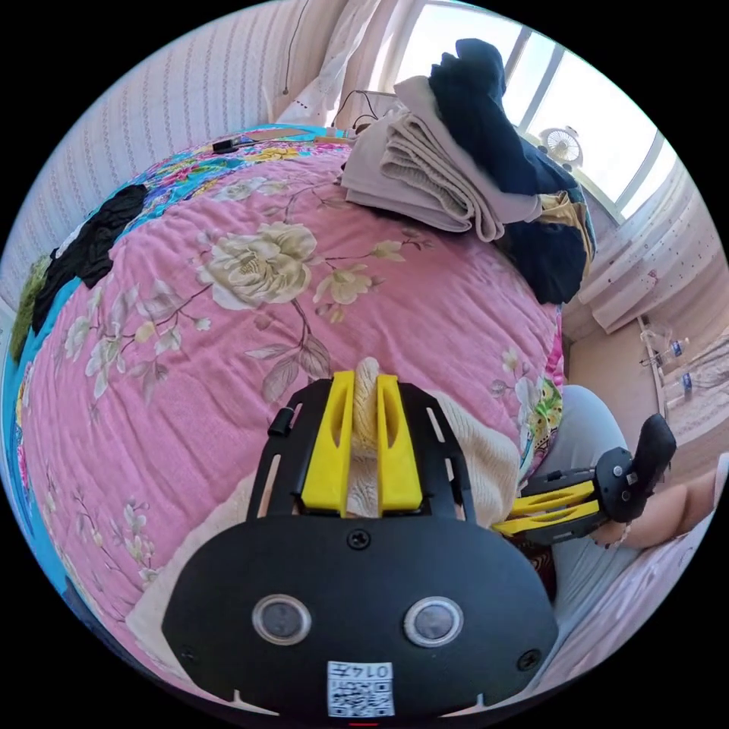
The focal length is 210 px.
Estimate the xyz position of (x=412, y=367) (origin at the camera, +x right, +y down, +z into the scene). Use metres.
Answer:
(0.053, -0.004, 0.251)

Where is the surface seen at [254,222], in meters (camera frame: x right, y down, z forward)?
(-0.214, -0.280, 0.309)

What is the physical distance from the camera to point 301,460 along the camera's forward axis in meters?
0.071

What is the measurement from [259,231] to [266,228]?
1.4 centimetres

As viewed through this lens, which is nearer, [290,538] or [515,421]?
[290,538]

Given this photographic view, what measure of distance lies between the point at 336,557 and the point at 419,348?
0.802ft

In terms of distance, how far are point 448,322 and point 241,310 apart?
0.287 meters

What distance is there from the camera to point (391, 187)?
1.000ft

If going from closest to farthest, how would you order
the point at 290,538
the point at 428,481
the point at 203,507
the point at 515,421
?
the point at 290,538 < the point at 428,481 < the point at 203,507 < the point at 515,421

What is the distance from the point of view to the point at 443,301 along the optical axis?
30.0 cm

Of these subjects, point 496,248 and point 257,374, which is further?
point 496,248

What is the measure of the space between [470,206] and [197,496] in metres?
0.546

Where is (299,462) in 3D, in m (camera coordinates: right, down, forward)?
(-0.025, 0.033, 0.071)

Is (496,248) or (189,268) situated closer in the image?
(189,268)

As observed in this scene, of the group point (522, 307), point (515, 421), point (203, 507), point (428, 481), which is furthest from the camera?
point (522, 307)

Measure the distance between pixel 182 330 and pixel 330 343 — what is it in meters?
0.211

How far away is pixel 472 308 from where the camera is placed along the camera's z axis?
30.9cm

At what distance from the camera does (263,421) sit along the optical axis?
0.203m

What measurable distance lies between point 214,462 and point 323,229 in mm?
386

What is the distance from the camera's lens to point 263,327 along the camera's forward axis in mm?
242

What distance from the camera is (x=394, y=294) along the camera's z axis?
28.6 cm

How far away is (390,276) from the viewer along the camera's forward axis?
11.73 inches

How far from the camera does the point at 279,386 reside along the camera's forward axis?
21.6 cm
